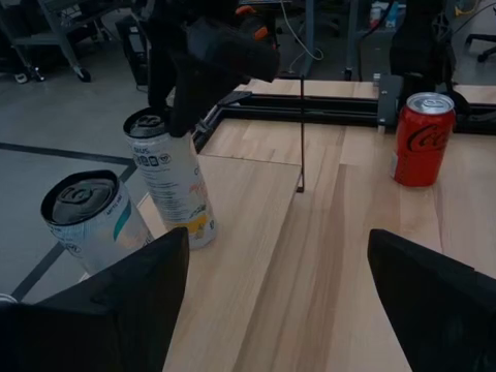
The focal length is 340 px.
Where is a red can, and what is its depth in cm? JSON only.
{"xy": [426, 122], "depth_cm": 40.7}
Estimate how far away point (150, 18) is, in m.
0.270
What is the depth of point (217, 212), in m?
0.425
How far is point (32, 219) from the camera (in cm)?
185.8
